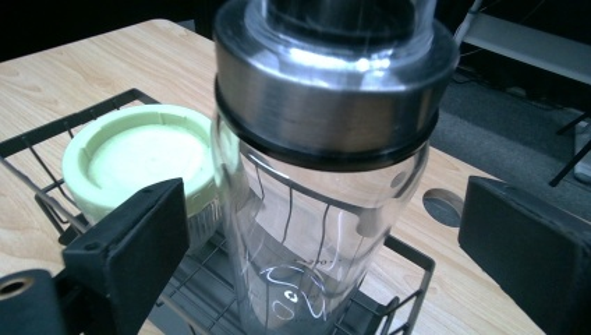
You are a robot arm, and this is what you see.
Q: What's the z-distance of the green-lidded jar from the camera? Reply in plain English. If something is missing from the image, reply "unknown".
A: The estimated depth of the green-lidded jar from the camera is 15.9 cm.
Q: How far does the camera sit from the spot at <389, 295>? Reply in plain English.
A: The distance between the lens and the spot at <389, 295> is 24.2 cm.
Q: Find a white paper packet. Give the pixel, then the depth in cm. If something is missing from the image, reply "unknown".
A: unknown
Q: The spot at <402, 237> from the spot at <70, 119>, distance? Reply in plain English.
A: The spot at <402, 237> and the spot at <70, 119> sit about 27.5 cm from each other.
